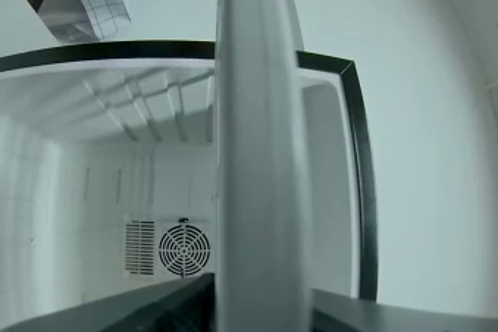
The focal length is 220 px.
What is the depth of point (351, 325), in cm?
5.4
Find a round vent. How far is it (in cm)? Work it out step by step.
Position in the image: (184, 251)
Endpoints: (166, 268), (202, 232)
Size in pixels = sqrt((202 - 166)^2 + (268 - 232)^2) = 51 px
Actual size: about 8.6 cm
Distance = focal length * actual size / size in pixels = 220 * 8.6 / 51 = 37.1 cm
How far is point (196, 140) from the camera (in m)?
0.361
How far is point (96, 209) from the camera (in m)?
0.362
